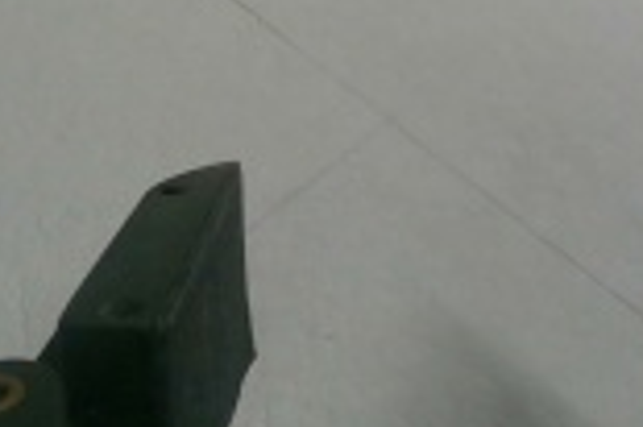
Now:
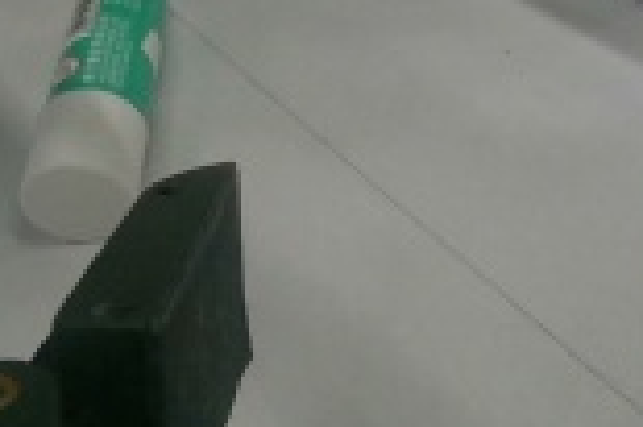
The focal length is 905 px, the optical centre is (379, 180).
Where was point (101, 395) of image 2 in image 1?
on the gripper
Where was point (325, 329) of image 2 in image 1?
out of view
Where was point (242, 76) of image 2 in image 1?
out of view
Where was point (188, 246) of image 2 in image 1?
on the gripper
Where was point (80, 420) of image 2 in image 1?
on the gripper
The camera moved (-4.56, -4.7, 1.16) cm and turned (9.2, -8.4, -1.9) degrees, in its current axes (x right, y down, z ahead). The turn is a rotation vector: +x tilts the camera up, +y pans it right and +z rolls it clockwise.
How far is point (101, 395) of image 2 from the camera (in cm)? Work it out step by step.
Same point in image 1: it moves with the camera, so can't triangulate
Depth by eye ≈ 6.5 cm
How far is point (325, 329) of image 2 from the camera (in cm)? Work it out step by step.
Same point in image 1: out of view, so can't triangulate
Depth by eye ≈ 19.0 cm
